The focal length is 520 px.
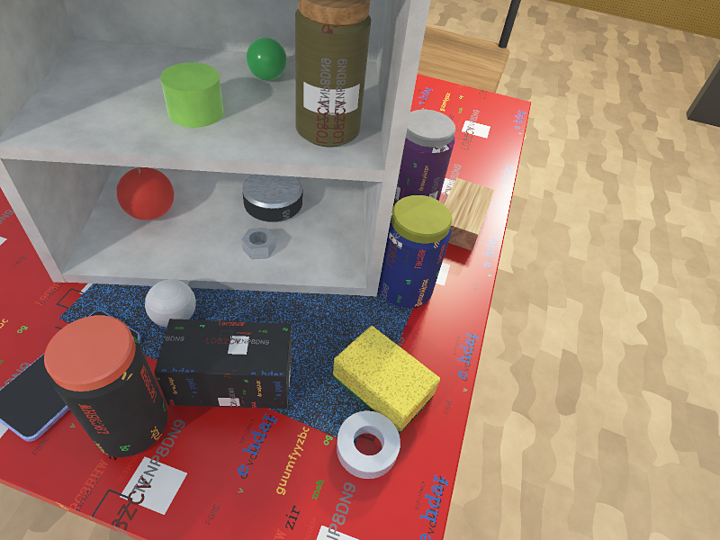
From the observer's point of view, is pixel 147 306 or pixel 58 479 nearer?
pixel 58 479

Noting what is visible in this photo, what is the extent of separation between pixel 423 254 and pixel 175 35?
0.41 metres

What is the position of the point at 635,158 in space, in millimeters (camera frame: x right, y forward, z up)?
(1161, 2174, 468)

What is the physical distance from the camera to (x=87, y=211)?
70.5 centimetres

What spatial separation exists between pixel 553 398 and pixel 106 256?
1167mm

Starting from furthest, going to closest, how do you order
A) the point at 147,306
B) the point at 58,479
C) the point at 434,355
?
the point at 434,355
the point at 147,306
the point at 58,479

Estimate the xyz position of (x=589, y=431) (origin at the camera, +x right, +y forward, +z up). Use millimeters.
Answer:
(592, 1329, -416)

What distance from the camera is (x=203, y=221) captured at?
0.72 meters

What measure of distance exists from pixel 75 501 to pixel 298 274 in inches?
13.46

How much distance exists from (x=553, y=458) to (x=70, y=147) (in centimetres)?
122.7

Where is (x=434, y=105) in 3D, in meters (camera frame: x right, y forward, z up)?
(0.146, 1.014, 0.323)

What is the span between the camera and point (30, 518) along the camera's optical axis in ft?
3.55

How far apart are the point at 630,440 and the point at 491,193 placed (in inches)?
35.80

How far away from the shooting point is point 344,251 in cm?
71.1

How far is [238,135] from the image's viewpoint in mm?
545

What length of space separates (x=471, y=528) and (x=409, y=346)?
0.72 meters

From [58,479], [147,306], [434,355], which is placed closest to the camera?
[58,479]

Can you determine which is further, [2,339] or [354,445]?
[2,339]

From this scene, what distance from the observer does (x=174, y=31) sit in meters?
0.64

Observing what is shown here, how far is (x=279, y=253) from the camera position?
69.8 centimetres

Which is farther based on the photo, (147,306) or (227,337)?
(147,306)

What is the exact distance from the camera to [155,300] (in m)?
0.58

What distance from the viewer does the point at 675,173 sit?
6.987 feet
